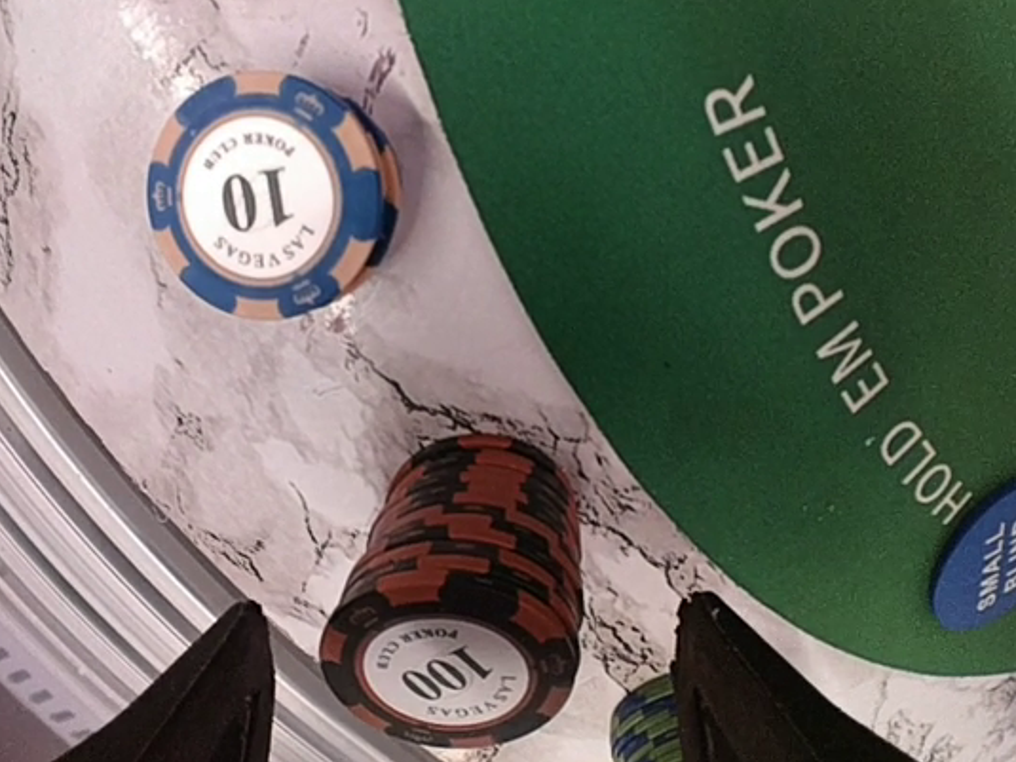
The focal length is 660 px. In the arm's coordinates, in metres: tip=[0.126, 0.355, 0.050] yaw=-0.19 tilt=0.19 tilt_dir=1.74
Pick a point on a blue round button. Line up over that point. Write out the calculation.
Blue round button: at (1005, 548)
Where the gripper would land: (475, 638)
Offset right in the image ≈ 0.136 m
Offset up in the image ≈ -0.020 m, after correcting for the viewing angle (in raw pixels, the point is above the landing spot)
Image right, in the arm's axes = (cos(yaw), sin(yaw)) = (cos(-0.19), sin(-0.19)) = (0.982, -0.189)
Image up, in the arm's axes = (-sin(yaw), cos(yaw)) = (0.189, 0.982)
Move = offset right × image right + offset up × image up = 0.136 × (0.982, -0.189) + (-0.020) × (0.189, 0.982) = (0.130, -0.045) m
Target = tip + move = (0.126, 0.355) + (0.130, -0.045) = (0.256, 0.310) m
Distance to move = √(0.130² + (-0.045)²) = 0.138 m
Lined up before moving (within 0.02 m)? 0.138 ≥ 0.02, so no
